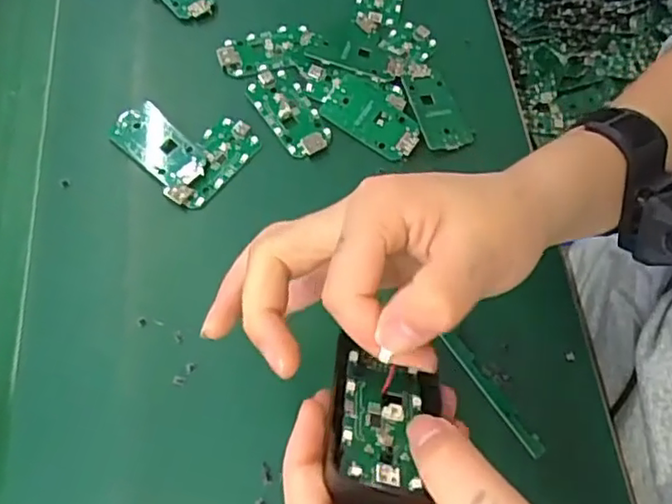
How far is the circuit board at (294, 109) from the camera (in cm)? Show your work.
Opposite edges: (259, 72), (317, 154)
Physical span: about 6.3 cm
Span in the image = sqrt((317 - 259)^2 + (154 - 72)^2) = 100 px
Focal length: about 630 px
Distance from the camera = focal length * physical span / span in the image = 630 * 6.3 / 100 = 39.7 cm
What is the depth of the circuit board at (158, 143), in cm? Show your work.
Opposite edges: (121, 113), (194, 181)
Physical span: about 5.9 cm
Span in the image = sqrt((194 - 121)^2 + (181 - 113)^2) = 100 px
Distance from the camera = focal length * physical span / span in the image = 630 * 5.9 / 100 = 37.2 cm
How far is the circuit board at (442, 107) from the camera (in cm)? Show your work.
Opposite edges: (421, 74), (454, 151)
Physical span: about 5.3 cm
Span in the image = sqrt((454 - 421)^2 + (151 - 74)^2) = 84 px
Distance from the camera = focal length * physical span / span in the image = 630 * 5.3 / 84 = 39.8 cm
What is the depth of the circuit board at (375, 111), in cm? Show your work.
Opposite edges: (330, 87), (418, 144)
Physical span: about 6.5 cm
Span in the image = sqrt((418 - 330)^2 + (144 - 87)^2) = 105 px
Distance from the camera = focal length * physical span / span in the image = 630 * 6.5 / 105 = 39.0 cm
